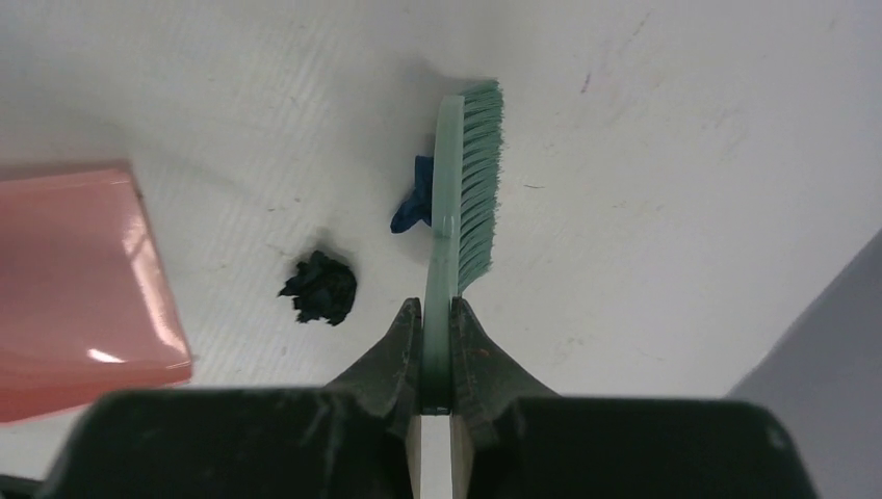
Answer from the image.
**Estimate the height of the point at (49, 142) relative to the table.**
0.0 in.

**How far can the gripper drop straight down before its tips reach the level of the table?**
5.4 in.

